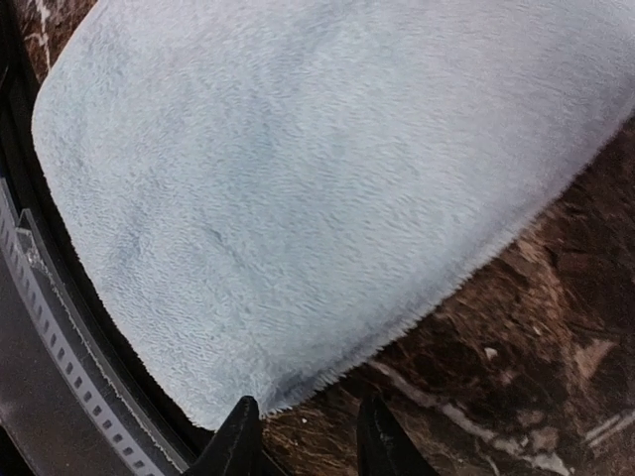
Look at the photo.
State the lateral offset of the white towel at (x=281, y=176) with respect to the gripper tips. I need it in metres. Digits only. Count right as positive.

-0.008

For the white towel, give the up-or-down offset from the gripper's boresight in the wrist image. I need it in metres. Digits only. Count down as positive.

-0.063

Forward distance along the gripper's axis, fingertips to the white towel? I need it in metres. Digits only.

0.028

